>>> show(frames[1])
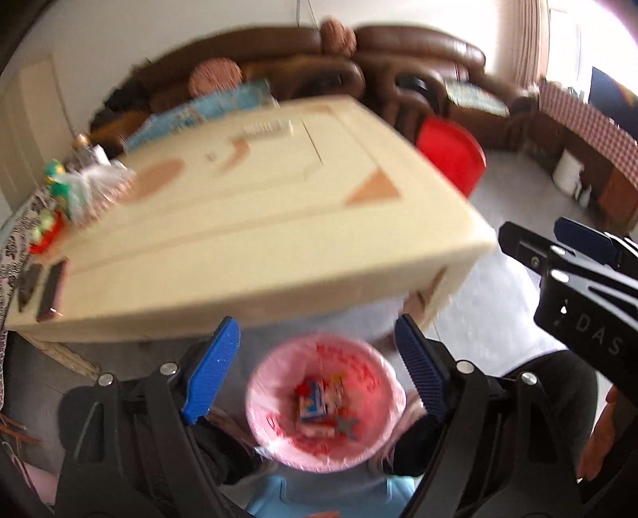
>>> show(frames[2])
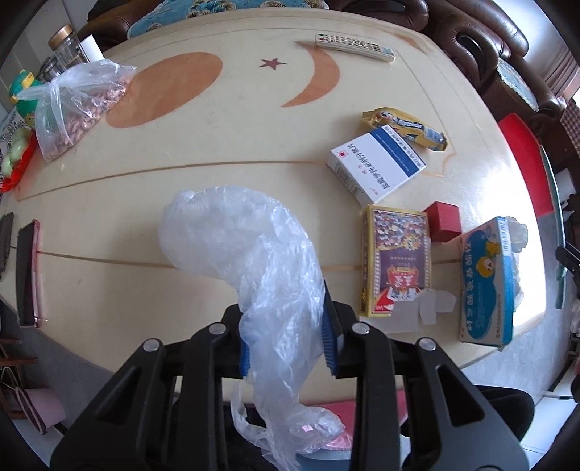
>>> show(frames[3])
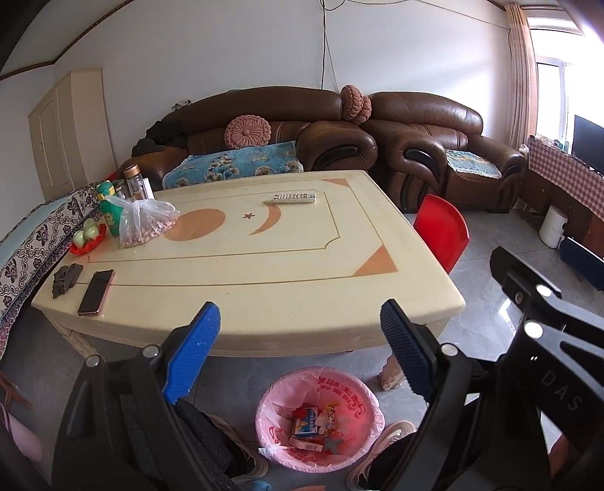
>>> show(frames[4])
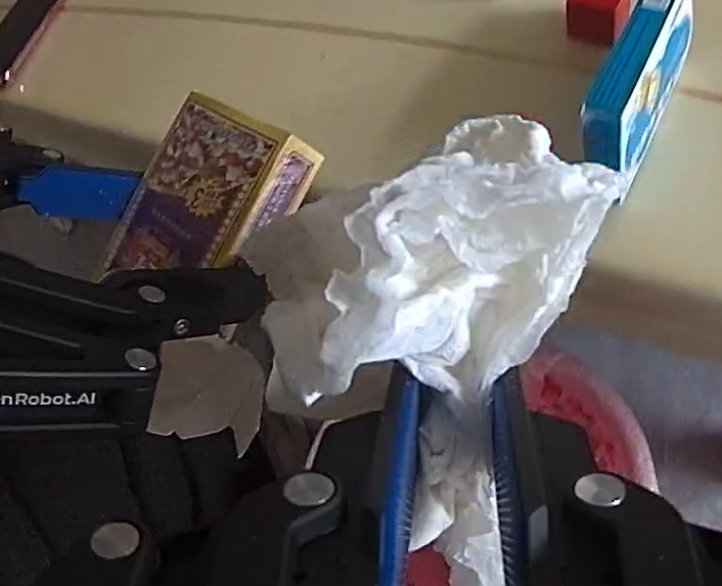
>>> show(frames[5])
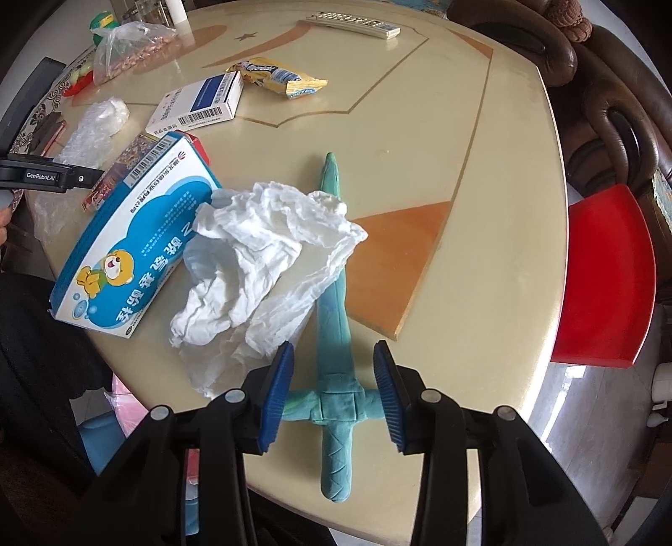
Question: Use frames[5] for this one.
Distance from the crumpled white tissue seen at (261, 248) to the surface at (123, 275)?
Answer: 3.1 inches

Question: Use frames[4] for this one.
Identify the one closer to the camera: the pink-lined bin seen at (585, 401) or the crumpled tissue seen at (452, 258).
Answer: the crumpled tissue

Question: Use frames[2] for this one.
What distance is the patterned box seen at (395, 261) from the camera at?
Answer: 6.3 inches

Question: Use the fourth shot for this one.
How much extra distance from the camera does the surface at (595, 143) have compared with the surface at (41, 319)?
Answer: 4.6 inches

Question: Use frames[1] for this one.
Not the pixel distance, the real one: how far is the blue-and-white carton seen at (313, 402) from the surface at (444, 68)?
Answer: 92.2 inches

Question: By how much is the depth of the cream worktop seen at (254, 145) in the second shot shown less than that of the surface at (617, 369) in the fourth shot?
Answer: 19.2 inches

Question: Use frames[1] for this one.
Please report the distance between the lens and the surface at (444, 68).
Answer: 54.3 inches

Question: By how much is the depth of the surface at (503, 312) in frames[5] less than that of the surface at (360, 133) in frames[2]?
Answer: 3.4 inches

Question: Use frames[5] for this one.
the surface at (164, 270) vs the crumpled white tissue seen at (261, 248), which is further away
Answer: the surface at (164, 270)

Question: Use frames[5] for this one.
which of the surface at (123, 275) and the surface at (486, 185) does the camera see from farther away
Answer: the surface at (486, 185)

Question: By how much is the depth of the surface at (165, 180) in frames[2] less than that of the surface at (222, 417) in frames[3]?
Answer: 15.0 inches

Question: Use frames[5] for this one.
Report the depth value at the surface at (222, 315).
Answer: 4.0 inches

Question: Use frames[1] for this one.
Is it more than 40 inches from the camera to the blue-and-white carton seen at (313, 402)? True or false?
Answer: false

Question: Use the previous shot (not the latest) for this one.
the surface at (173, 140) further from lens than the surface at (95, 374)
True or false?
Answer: true

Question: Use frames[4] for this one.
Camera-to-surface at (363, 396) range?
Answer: 4.8 inches

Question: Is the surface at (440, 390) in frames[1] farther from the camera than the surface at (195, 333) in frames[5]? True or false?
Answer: false

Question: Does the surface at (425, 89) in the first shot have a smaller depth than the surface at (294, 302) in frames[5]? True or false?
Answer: false

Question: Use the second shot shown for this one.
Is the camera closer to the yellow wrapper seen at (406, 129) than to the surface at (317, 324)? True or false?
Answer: false

